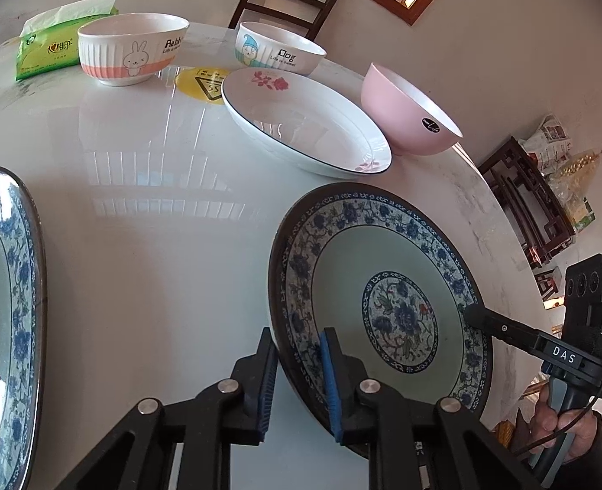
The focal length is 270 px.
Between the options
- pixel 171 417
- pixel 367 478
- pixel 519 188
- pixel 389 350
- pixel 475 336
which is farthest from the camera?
pixel 519 188

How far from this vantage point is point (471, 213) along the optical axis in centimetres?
36.7

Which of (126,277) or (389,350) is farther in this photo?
(389,350)

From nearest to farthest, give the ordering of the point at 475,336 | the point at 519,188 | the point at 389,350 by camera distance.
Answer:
the point at 389,350
the point at 475,336
the point at 519,188

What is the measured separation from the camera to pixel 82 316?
0.088 m

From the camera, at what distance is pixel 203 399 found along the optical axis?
6.6 cm

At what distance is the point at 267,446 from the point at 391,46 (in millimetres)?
1414

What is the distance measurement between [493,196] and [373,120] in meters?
0.501

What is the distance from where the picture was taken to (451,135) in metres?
0.252

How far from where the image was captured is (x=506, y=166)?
1.653 meters

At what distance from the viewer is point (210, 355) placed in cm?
10.8

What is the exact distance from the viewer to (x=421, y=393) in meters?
0.138

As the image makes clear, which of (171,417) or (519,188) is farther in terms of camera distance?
(519,188)

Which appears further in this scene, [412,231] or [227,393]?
[412,231]

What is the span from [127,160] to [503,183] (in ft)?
7.701

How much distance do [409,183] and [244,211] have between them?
219mm

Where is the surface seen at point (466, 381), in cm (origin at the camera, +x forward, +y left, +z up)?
(14.8, -12.3, -9.8)

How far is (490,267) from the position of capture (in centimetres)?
30.4

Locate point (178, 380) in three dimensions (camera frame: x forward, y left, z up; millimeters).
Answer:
(96, 54, -58)

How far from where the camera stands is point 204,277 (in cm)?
12.8

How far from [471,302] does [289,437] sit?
183mm

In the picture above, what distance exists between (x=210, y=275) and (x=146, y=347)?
0.162 ft

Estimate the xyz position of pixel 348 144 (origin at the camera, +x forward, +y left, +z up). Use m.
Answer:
(0.260, -0.049, 0.105)
